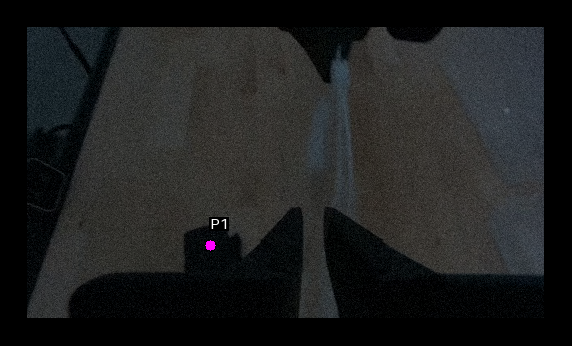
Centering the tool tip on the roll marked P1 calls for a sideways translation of 7.7 cm left.
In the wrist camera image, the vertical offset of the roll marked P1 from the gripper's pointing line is 8.2 cm down.
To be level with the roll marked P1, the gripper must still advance 9.4 cm.
